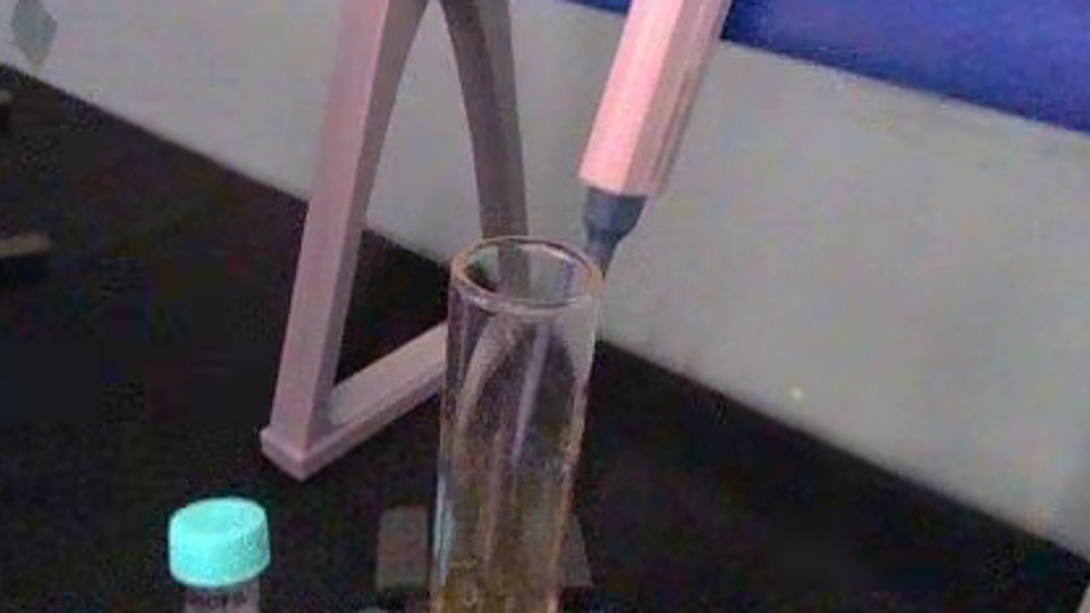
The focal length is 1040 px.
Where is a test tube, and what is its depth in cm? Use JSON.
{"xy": [504, 396], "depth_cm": 11.3}
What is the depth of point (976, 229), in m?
0.391
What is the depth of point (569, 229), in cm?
51.9
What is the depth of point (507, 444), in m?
0.116
